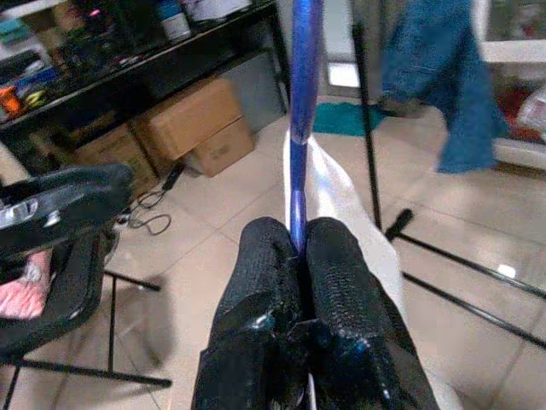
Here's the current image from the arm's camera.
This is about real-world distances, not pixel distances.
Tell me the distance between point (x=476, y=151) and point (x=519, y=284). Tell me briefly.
It's about 20.4 inches.

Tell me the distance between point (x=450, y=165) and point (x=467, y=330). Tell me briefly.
It's about 18.5 inches.

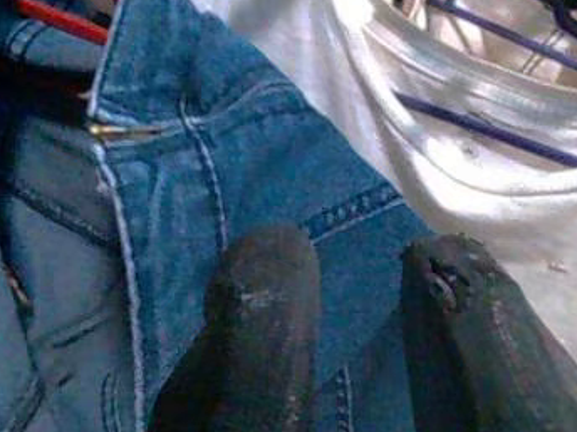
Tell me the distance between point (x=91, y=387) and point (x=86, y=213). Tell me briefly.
It's about 2.7 inches.

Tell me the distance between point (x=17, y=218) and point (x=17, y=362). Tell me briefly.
It's about 2.3 inches.

